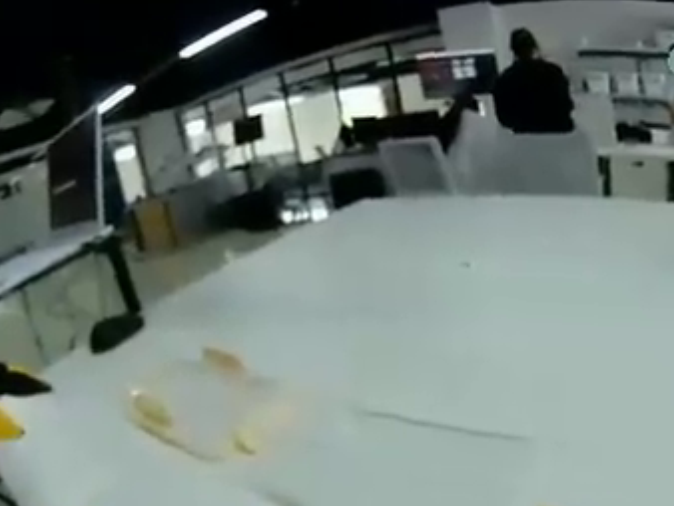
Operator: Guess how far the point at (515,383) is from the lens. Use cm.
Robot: Estimated at 32.9 cm.
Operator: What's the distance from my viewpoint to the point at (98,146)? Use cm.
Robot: That's 67.6 cm.
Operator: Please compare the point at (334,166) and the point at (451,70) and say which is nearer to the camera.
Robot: Closer: the point at (451,70)
